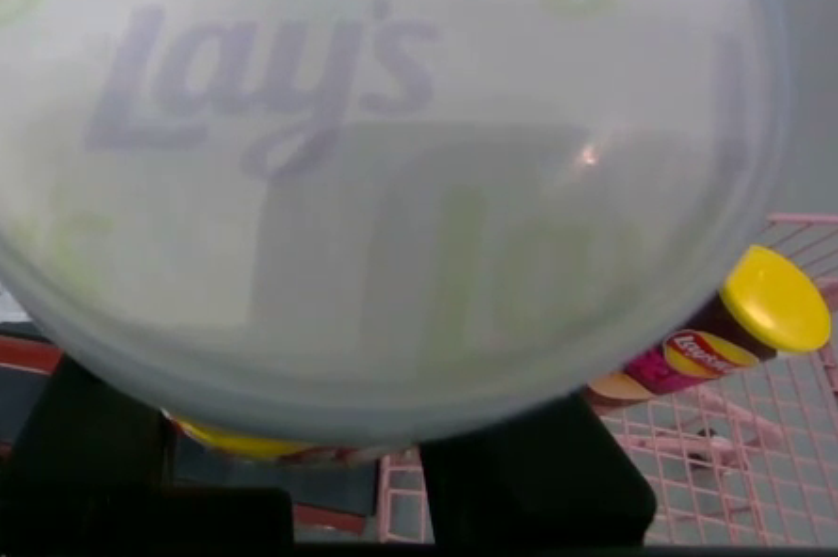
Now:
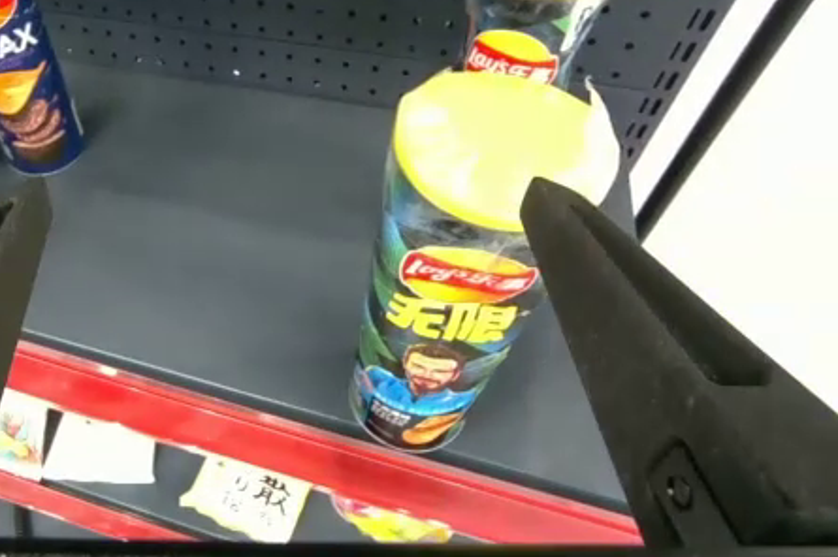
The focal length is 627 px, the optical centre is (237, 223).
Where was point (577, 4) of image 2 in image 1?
out of view
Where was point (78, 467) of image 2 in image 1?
[12, 309]
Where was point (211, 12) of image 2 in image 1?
out of view
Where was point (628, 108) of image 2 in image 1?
out of view
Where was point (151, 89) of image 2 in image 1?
out of view
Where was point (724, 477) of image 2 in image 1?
on the gripper
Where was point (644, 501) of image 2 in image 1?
on the gripper
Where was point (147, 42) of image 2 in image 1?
out of view
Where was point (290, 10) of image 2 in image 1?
out of view
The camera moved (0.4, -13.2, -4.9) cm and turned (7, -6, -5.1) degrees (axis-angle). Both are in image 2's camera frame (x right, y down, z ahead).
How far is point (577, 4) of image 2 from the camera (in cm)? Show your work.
Same point in image 1: out of view, so can't triangulate
Depth ≈ 27.8 cm
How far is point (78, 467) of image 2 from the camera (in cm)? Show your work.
Same point in image 1: (12, 309)
Lens distortion: small
With the camera's turn undone = (12, 309) rotated by (-7, 6, 5.1) degrees = (70, 367)
Disparity in y = 367 − 467 = -100 px
Pixels from centre = 367 − 223 = 144 px
Depth = (focal length × move down − pixels from centre × move ahead) ÷ disparity = (627 × (-13.2) − 144 × (-4.9)) ÷ (-100) = (-8276.4 − (-705.6)) ÷ (-100) = -7570.8 ÷ (-100) = 75.7 cm
